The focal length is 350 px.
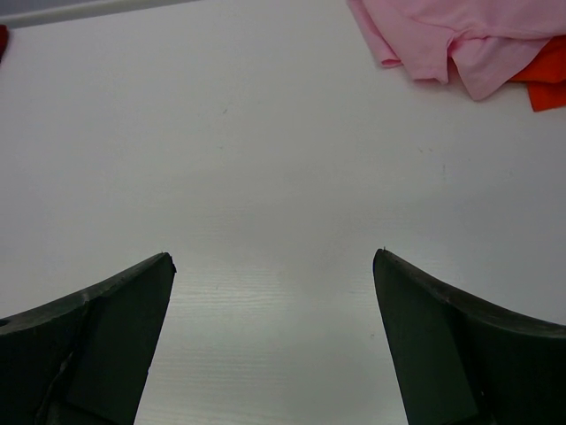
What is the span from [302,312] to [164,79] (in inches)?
14.00

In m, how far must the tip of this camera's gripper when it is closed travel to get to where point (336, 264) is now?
0.219

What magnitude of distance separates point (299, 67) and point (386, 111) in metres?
0.124

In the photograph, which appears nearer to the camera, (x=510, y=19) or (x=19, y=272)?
(x=510, y=19)

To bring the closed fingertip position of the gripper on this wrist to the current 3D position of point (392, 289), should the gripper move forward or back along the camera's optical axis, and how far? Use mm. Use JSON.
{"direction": "back", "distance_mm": 23}

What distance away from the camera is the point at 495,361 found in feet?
0.211

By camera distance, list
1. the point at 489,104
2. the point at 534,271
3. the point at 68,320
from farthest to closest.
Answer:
1. the point at 489,104
2. the point at 534,271
3. the point at 68,320

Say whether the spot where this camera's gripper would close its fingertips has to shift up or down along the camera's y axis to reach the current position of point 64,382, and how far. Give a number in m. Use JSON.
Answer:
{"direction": "down", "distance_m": 0.018}

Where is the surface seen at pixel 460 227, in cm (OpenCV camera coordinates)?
(17.6, 1.2, 34.8)

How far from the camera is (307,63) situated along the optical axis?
438 millimetres

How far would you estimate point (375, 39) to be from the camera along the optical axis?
1.385 feet

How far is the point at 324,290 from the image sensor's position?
352 mm

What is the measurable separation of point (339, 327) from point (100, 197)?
0.324 meters

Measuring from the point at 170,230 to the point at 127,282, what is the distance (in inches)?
12.00

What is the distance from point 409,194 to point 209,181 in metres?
0.226

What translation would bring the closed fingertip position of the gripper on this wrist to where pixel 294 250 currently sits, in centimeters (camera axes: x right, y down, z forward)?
(1.6, 1.8, 22.1)

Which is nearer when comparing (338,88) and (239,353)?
(239,353)

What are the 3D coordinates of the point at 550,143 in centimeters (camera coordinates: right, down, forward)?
(27.4, -7.3, 35.6)

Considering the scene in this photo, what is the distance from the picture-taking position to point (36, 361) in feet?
0.225

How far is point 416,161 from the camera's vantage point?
1.232 ft

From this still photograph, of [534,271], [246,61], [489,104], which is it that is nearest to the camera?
[534,271]

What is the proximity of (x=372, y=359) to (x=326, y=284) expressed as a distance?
8.1 centimetres

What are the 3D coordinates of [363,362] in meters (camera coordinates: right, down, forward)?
(0.074, 0.138, 0.326)

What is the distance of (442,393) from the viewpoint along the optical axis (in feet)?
0.283

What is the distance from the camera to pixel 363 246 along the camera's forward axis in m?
0.359

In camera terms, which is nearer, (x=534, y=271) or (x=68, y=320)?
(x=68, y=320)

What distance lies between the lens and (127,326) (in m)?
0.107
